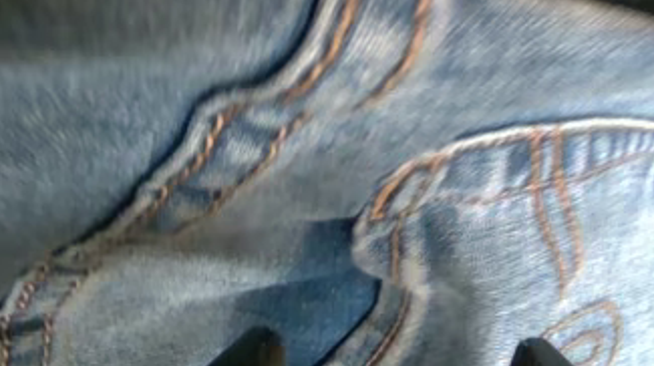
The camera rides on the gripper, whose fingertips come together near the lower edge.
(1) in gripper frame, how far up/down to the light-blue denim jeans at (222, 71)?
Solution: It's 1.0 inches up in the gripper's frame.
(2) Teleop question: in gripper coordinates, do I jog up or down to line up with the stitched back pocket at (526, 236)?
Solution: It's down.
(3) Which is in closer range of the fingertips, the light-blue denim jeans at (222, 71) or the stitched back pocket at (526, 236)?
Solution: That's the light-blue denim jeans.
